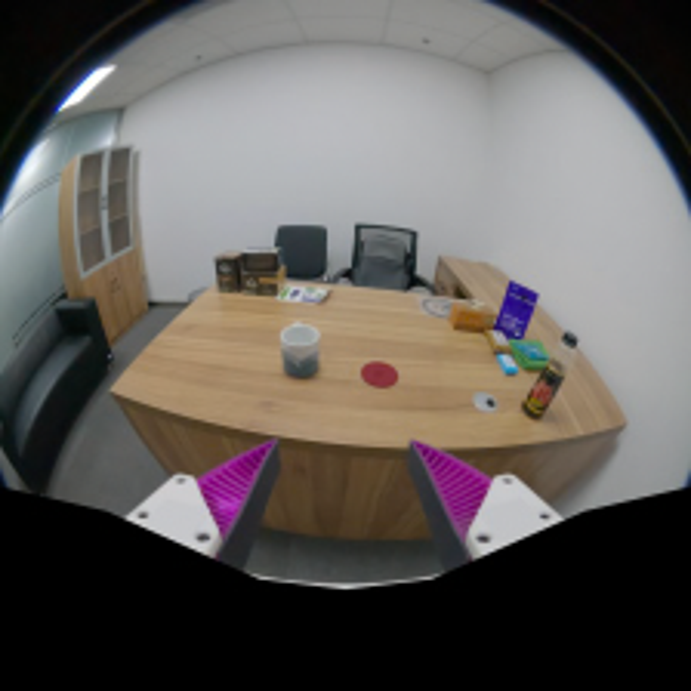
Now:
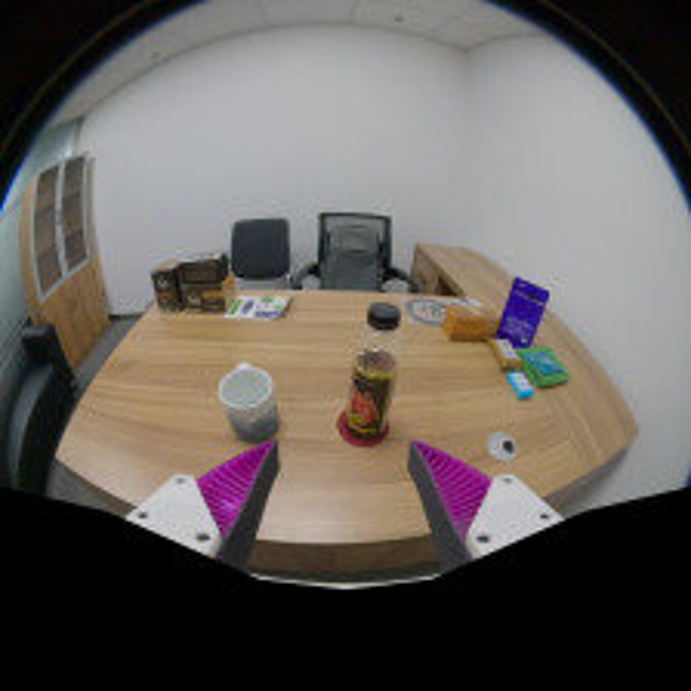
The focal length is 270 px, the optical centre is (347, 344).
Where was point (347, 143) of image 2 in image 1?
[380, 162]
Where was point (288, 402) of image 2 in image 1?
[325, 355]
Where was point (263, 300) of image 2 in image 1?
[308, 290]
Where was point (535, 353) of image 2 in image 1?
[525, 344]
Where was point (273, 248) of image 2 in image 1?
[312, 252]
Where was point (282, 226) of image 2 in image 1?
[321, 233]
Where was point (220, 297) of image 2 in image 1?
[274, 283]
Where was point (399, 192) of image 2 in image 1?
[426, 209]
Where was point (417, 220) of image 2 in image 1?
[442, 235]
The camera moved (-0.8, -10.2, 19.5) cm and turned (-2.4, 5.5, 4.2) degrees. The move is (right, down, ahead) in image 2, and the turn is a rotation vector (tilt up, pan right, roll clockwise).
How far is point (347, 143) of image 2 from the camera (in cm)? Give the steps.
Match in image 1: (380, 162)
Lens distortion: too large to triangulate
Depth by eye ≈ 142.7 cm
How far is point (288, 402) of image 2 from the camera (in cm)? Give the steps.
Match in image 1: (325, 355)
Lens distortion: small
Without the rotation = (325, 355) rotated by (2.4, -5.5, -4.2) degrees = (299, 346)
Disparity in y = 346 - 402 = -56 px
Pixels from centre = 346 - 344 = 2 px
Depth = (focal length * move down - pixels from centre * move ahead) / disparity = (270 * (-10.2) - 2 * 19.5) / (-56) = (-2754 - 39) / (-56) = -2793 / (-56) = 49.9 cm
